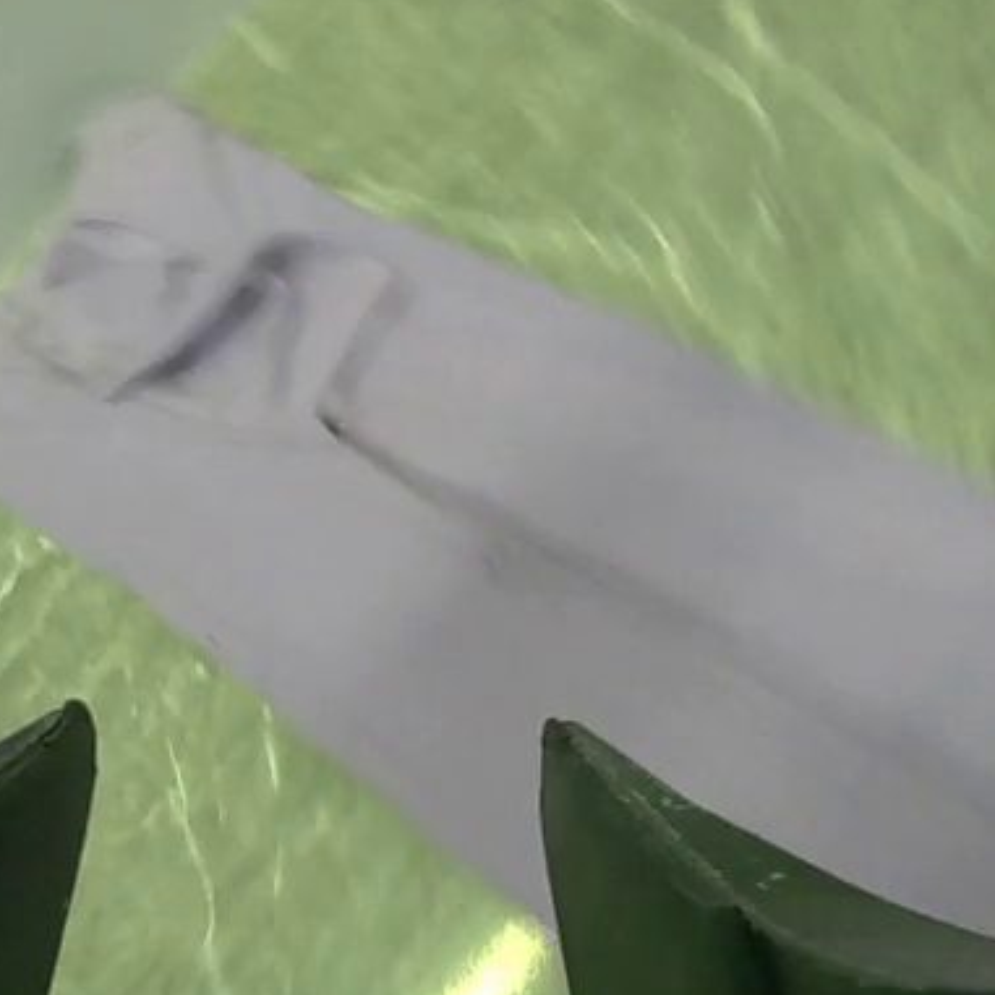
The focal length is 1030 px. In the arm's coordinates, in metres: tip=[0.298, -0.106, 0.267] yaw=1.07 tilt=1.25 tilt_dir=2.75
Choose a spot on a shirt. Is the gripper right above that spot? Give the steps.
Shirt: at (319, 732)
Going straight down, the gripper lands at: (557, 895)
Offset right in the picture ≈ -0.095 m
Offset up in the picture ≈ 0.068 m
Picture right, in the arm's axes = (cos(yaw), sin(yaw)) = (cos(1.07), sin(1.07)) = (0.480, 0.877)
Picture up, in the arm's axes = (-sin(yaw), cos(yaw)) = (-0.877, 0.480)
Move = offset right × picture right + offset up × picture up = -0.095 × (0.480, 0.877) + 0.068 × (-0.877, 0.480) = (-0.105, -0.051) m
Target = tip + move = (0.298, -0.106) + (-0.105, -0.051) = (0.193, -0.157) m
Length of the move = √((-0.105)² + (-0.051)²) = 0.117 m
Lined up (within 0.02 m)? 0.117 ≥ 0.02, so no
